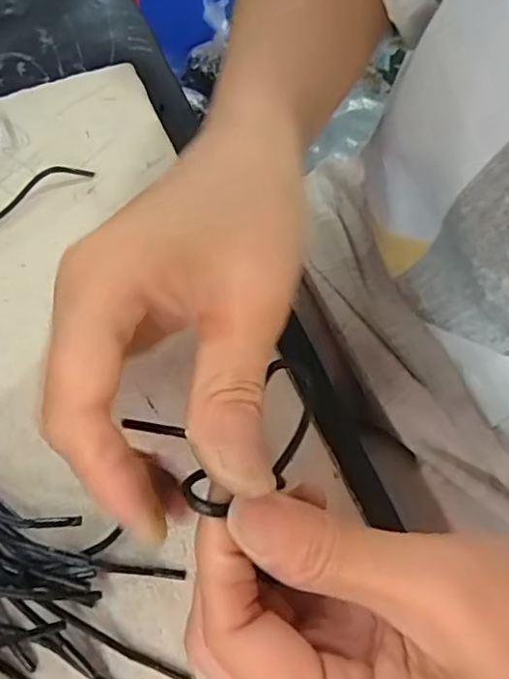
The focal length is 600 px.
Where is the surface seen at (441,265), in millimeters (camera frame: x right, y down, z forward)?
(87, -38, 302)

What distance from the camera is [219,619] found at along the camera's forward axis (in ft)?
0.495

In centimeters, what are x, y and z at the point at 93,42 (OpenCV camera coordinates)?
(-10.0, -18.4, 34.2)

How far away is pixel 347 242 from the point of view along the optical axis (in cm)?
39.6

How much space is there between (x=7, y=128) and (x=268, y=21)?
14.0cm

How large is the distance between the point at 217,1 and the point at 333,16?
113.5cm

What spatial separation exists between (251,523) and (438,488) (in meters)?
0.235

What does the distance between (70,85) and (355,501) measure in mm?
246

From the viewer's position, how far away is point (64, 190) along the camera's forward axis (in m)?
0.276

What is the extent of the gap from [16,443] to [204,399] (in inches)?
4.25

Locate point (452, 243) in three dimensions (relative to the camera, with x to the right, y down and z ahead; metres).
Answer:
(0.087, -0.046, 0.287)

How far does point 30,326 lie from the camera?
24.6 centimetres

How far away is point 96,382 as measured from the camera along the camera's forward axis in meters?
0.147

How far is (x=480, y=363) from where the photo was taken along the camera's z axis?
0.949 feet

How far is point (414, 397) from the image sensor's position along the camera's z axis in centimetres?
36.6

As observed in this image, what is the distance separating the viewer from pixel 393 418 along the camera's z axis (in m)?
0.369

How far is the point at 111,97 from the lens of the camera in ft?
0.993
